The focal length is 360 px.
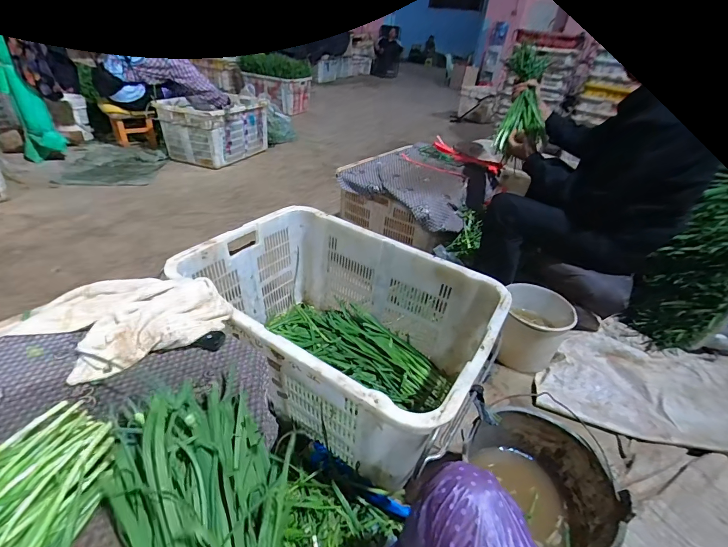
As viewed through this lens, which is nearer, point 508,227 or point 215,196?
point 508,227

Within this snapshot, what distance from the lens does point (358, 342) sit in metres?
1.070

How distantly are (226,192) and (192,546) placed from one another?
2023mm

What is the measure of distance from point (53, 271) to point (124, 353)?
3.752 feet

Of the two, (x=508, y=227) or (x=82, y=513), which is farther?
(x=508, y=227)

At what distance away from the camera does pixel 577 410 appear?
1.075 m

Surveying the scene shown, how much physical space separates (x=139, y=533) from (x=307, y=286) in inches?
36.25

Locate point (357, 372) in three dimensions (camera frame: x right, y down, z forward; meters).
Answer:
(-0.019, 0.276, 0.996)

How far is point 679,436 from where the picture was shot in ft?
3.320

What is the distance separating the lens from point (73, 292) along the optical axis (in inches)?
25.89

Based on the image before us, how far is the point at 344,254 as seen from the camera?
3.640ft

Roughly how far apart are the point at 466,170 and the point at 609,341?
940 millimetres

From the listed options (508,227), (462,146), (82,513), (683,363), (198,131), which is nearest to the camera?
(82,513)

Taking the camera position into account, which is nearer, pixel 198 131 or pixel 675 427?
pixel 675 427

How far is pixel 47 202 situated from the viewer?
1.858 metres

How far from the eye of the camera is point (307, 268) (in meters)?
1.220

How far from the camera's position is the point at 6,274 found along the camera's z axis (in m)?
1.285

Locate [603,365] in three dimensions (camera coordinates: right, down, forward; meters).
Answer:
(0.802, 0.309, 1.192)

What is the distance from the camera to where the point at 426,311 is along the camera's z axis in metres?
1.030

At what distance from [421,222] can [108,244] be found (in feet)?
4.393

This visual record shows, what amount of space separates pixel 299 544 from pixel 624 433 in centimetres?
95.6

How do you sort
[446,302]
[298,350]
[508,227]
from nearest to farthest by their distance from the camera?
[298,350] → [446,302] → [508,227]

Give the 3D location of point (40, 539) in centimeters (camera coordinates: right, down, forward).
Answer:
(-30.6, 25.1, 33.7)
